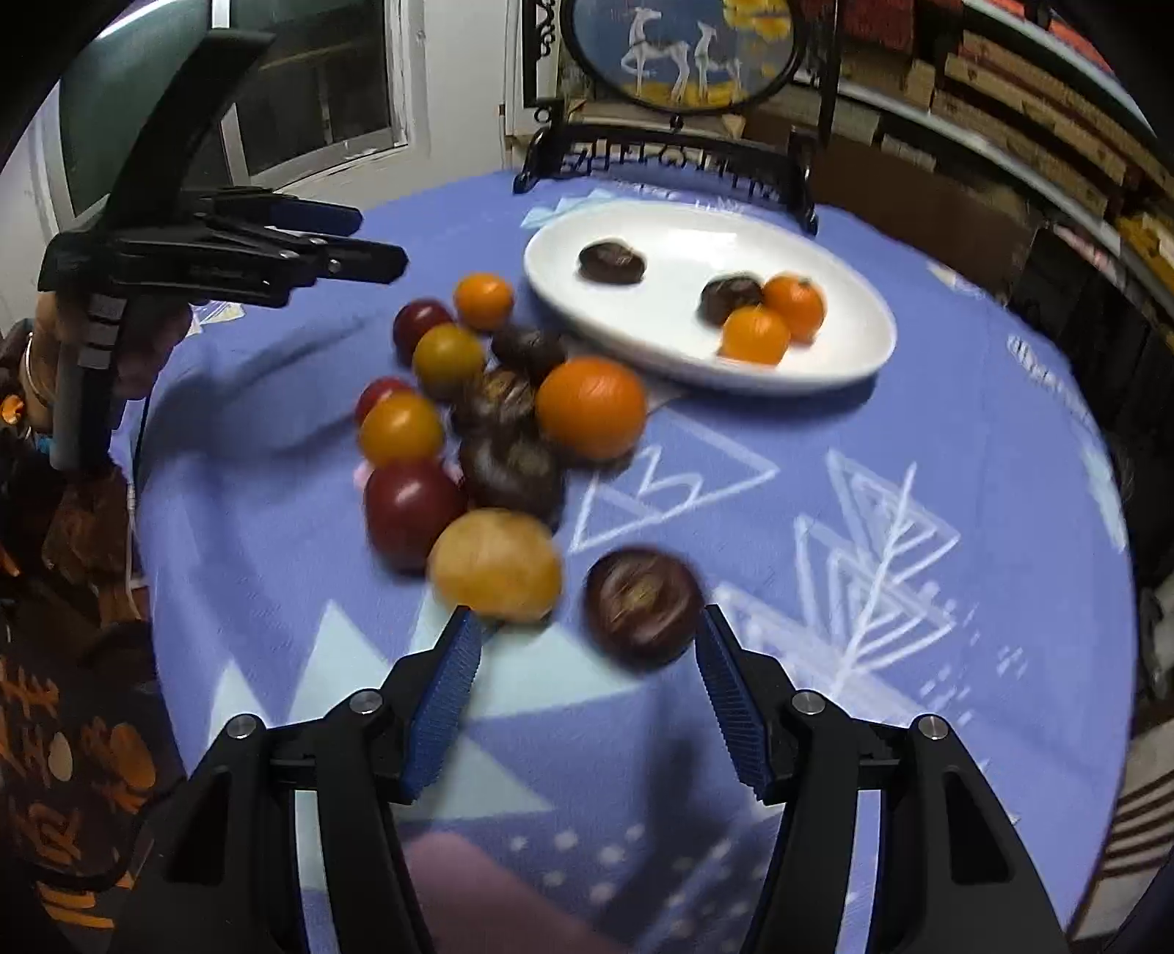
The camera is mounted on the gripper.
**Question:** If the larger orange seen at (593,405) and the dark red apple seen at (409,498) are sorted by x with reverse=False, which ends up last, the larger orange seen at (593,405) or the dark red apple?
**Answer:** the larger orange

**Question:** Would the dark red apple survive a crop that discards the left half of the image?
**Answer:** no

